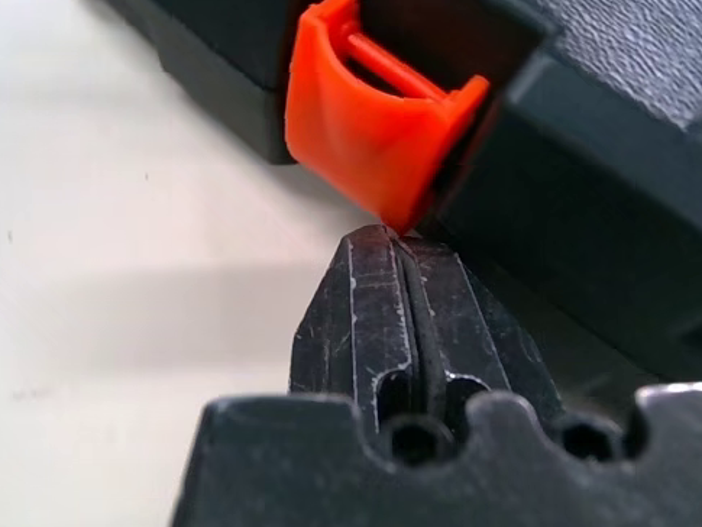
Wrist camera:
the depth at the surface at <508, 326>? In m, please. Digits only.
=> 0.070
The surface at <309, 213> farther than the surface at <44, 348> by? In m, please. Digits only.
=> 0.021
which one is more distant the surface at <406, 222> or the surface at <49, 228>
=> surface at <49, 228>
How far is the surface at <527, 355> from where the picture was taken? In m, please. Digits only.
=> 0.067
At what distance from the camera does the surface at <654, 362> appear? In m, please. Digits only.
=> 0.086
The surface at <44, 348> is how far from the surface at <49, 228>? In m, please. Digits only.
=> 0.026
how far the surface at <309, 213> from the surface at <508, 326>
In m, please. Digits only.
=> 0.067
